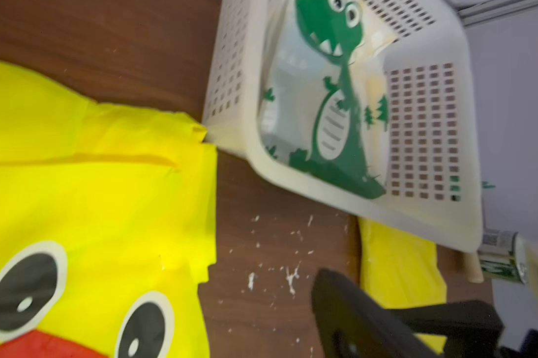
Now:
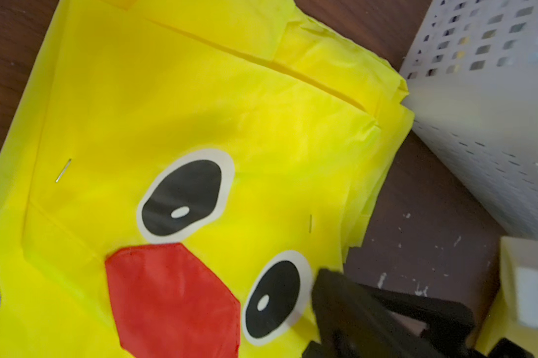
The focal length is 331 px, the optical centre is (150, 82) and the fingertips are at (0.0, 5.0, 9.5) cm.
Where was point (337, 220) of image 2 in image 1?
[182, 252]
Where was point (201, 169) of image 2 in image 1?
[33, 262]
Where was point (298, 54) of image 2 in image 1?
[97, 139]
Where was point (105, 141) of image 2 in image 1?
out of view
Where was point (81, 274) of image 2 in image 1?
out of view
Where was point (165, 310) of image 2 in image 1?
out of view
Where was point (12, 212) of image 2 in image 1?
out of view
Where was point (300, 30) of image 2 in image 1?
[95, 120]
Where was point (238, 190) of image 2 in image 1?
[75, 265]
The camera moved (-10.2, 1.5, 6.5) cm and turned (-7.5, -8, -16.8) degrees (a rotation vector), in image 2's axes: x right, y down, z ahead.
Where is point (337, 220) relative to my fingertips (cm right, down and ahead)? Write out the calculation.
Same point in image 1: (182, 252)
Lens distortion: small
With the camera's turn undone = (182, 252) rotated by (7.5, 8, 16.8) degrees = (183, 211)
Shift in x = 183 - 337 = -154 px
Pixels from centre = 183 - 150 = 33 px
Depth = (focal length * move right - pixels from centre * move ahead) / shift = (331 * (-10.2) - 33 * 6.5) / (-154) = (-3376.2 - 214.5) / (-154) = -3590.7 / (-154) = 23.3 cm
Right of the camera ≈ 13.2 cm
Down from the camera ≈ 9.1 cm
Offset = (right, down, depth) - fingertips = (13.2, 9.1, 23.3) - (0.0, 5.0, 9.5) = (13.2, 4.1, 13.8) cm
If I closed now, would that point be between the fingertips? no
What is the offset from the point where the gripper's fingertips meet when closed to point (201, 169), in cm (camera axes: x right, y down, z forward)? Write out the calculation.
Same point in image 1: (33, 262)
Lens distortion: small
With the camera's turn undone = (33, 262) rotated by (7.5, 8, 16.8) degrees = (51, 173)
Shift in x = 51 - 201 = -150 px
Pixels from centre = 51 - 150 = -99 px
Depth = (focal length * move right - pixels from centre * move ahead) / shift = (331 * (-10.2) - (-99) * 6.5) / (-150) = (-3376.2 - (-643.5)) / (-150) = -2732.7 / (-150) = 18.2 cm
Right of the camera ≈ 2.9 cm
Down from the camera ≈ 4.5 cm
Offset = (right, down, depth) - fingertips = (2.9, 4.5, 18.2) - (0.0, 5.0, 9.5) = (2.9, -0.5, 8.7) cm
If I closed now, would that point be between the fingertips? no
